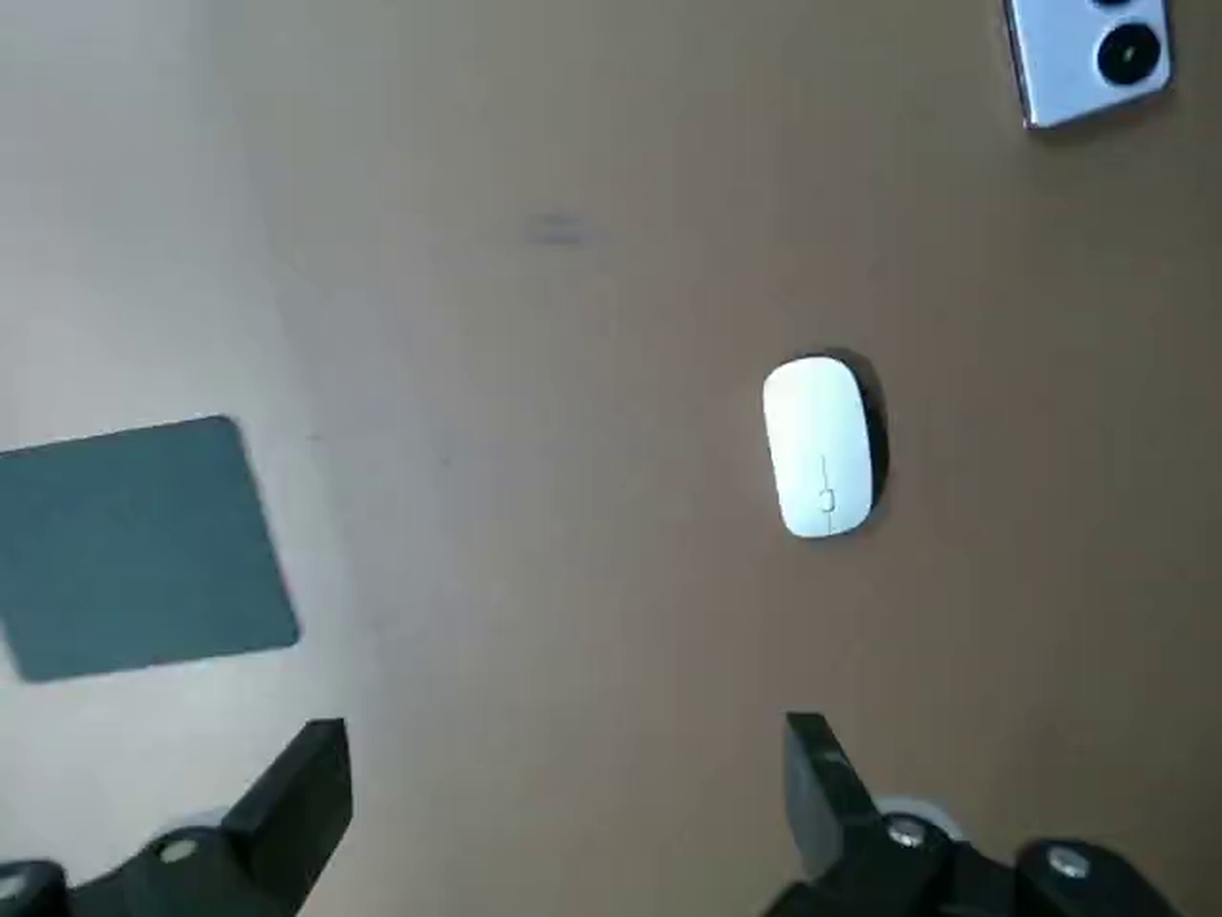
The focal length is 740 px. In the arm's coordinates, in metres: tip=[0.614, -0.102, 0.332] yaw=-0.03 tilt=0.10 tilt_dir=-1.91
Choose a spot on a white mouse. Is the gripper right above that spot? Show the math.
White mouse: at (816, 421)
Where the gripper would land: (617, 441)
Error right in the image ≈ 0.121 m
Error up in the image ≈ 0.016 m
Image right, in the arm's axes = (cos(yaw), sin(yaw)) = (cos(-0.03), sin(-0.03)) = (1.000, -0.030)
Image up, in the arm's axes = (-sin(yaw), cos(yaw)) = (0.030, 1.000)
Move = error right × image right + error up × image up = 0.121 × (1.000, -0.030) + 0.016 × (0.030, 1.000) = (0.121, 0.012) m
New position = tip + move = (0.614, -0.102) + (0.121, 0.012) = (0.735, -0.090) m
Length of the move = √(0.121² + 0.012²) = 0.122 m
Lined up (within 0.02 m)? 0.122 ≥ 0.02, so no
